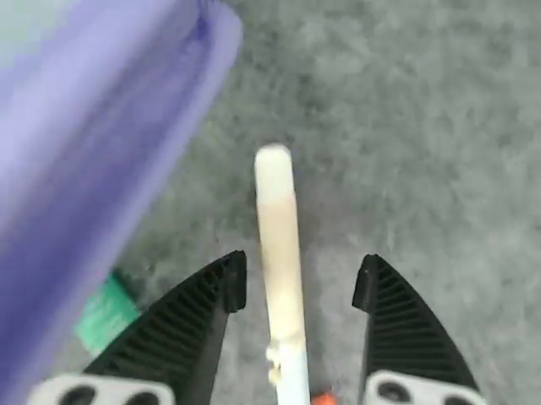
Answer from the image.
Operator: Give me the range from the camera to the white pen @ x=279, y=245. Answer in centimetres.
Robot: 12.4 centimetres
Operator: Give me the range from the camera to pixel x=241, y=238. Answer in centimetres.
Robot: 13.1 centimetres
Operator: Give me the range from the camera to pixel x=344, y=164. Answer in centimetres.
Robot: 12.2 centimetres
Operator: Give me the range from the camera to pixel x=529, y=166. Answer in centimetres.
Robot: 12.2 centimetres
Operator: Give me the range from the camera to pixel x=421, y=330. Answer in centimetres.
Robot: 9.2 centimetres
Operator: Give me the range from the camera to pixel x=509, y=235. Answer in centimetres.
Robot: 13.1 centimetres
